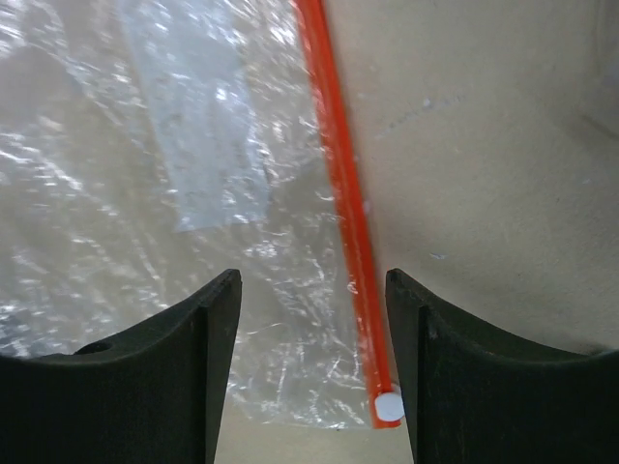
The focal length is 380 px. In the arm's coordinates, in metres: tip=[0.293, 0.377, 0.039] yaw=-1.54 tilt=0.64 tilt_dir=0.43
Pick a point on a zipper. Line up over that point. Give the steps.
Zipper: at (348, 222)
Spot straight below the gripper: (329, 255)
Error right in the image ≈ 0.008 m
Error up in the image ≈ 0.016 m
Image right, in the arm's axes = (cos(yaw), sin(yaw)) = (cos(-1.54), sin(-1.54)) = (0.031, -1.000)
Image up, in the arm's axes = (-sin(yaw), cos(yaw)) = (1.000, 0.031)
Move = error right × image right + error up × image up = 0.008 × (0.031, -1.000) + 0.016 × (1.000, 0.031) = (0.016, -0.008) m
Target = tip + move = (0.293, 0.377) + (0.016, -0.008) = (0.309, 0.369) m
Length of the move = √(0.016² + (-0.008)²) = 0.018 m
Lined up to begin with (within 0.02 m)? 0.018 < 0.02, so yes
